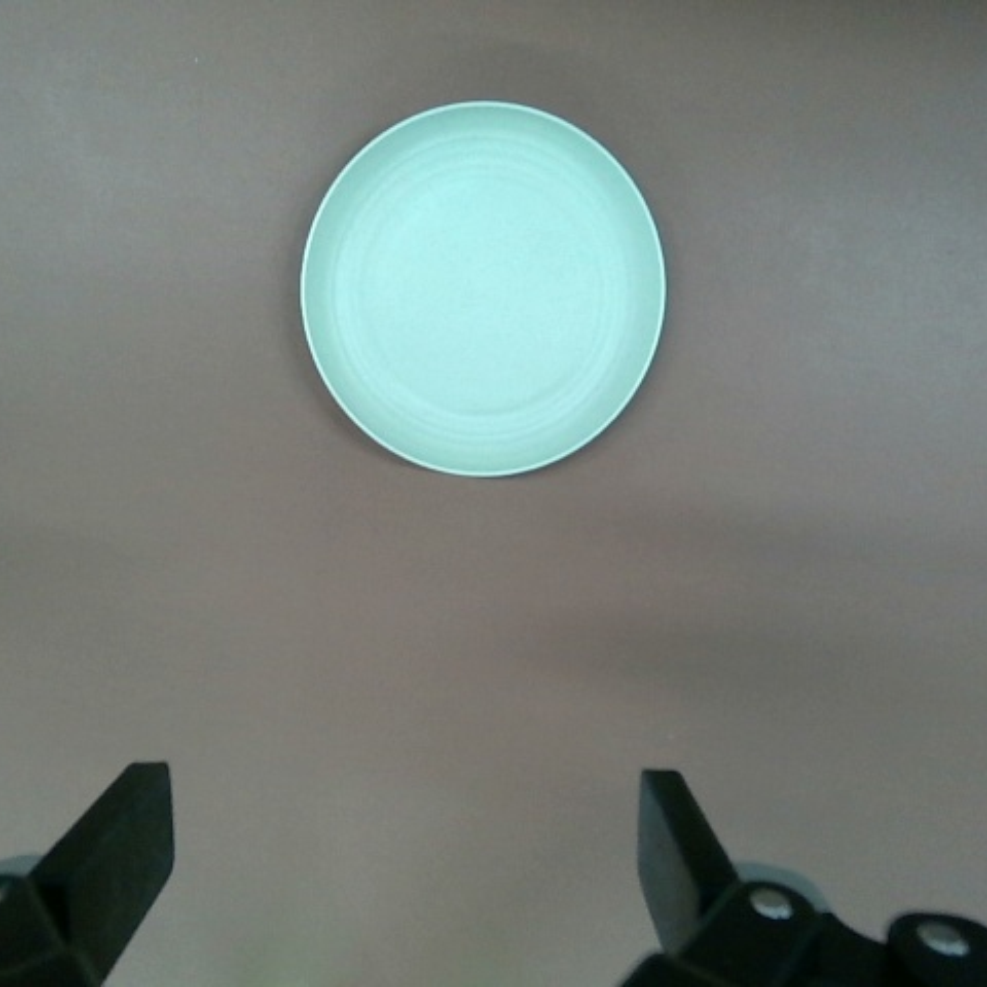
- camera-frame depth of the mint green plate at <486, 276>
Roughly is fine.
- roughly 51 cm
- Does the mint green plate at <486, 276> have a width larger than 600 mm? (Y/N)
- N
